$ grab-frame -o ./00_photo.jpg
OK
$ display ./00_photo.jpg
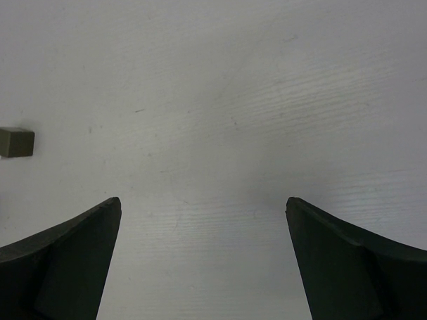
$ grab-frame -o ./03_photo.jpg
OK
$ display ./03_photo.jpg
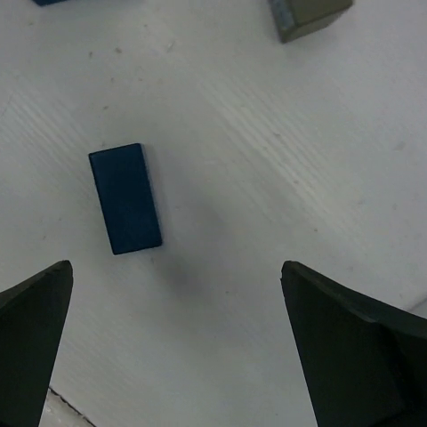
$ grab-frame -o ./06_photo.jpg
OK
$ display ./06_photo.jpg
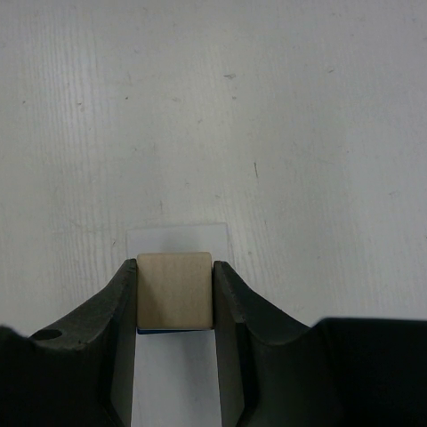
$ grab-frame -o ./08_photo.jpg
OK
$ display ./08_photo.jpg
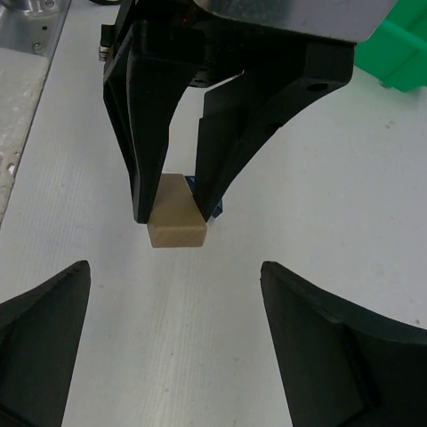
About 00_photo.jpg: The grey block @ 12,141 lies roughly 9.9 inches from the fingertips.
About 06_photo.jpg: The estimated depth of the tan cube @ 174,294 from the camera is 5.3 inches.
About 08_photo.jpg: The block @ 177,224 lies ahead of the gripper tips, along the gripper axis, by 1.6 inches.
